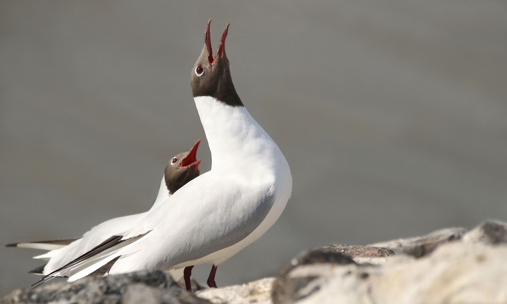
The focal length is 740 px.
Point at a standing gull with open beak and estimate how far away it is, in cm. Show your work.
Location: (208, 194)
Edge pixels: (151, 268), (253, 120)
Span in the image = √((253 − 151)² + (268 − 120)²) = 180 px
Physical span ≈ 19.5 cm
Distance = focal length × physical span ÷ span in the image = 740 × 19.5 ÷ 180 = 80.2 cm
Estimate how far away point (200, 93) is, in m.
0.89
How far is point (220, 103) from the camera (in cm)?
87.5
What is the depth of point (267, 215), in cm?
81.4
